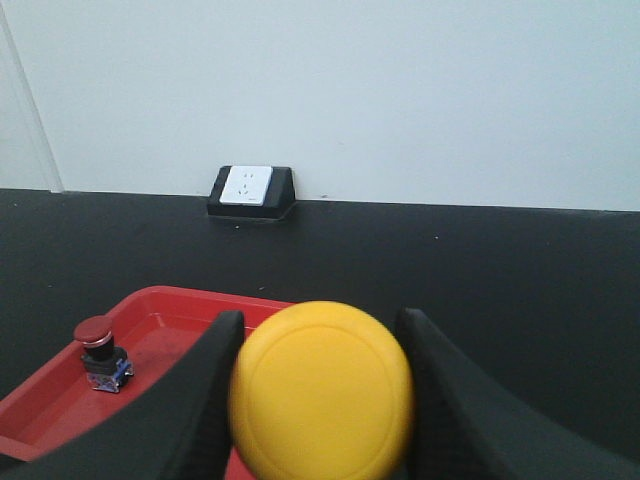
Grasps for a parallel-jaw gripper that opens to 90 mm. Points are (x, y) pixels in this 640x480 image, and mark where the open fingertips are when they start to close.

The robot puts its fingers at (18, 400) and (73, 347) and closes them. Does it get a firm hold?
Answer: No

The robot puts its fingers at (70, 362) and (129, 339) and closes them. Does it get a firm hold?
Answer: Yes

